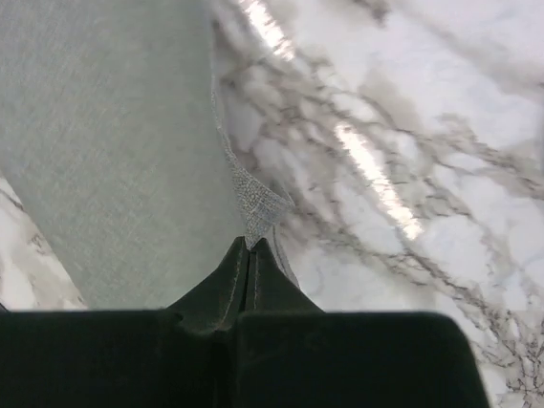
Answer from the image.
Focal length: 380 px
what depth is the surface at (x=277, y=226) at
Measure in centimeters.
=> The depth is 28.8 cm.
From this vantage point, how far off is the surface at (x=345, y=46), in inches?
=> The surface at (x=345, y=46) sits about 9.9 in away.
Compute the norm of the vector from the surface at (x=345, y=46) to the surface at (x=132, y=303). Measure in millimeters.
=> Around 253 mm.
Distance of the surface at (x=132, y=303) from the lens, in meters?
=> Somewhere near 0.302 m.
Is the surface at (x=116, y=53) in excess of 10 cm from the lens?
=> Yes
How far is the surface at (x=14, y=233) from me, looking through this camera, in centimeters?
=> That's 29.8 cm.
